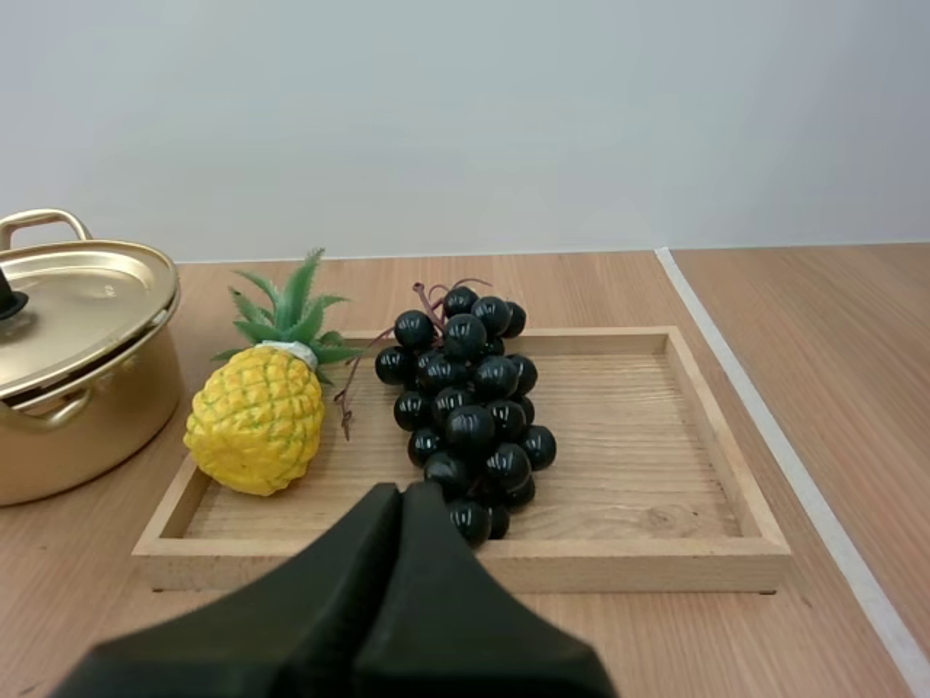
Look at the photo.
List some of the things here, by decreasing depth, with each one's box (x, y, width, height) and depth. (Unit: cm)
wooden tray: [134, 327, 656, 265]; 26.5 cm
gold metal pot: [0, 209, 182, 297]; 25.0 cm
black grape bunch: [375, 279, 182, 268]; 23.6 cm
yellow toy pineapple: [185, 249, 174, 247]; 23.4 cm

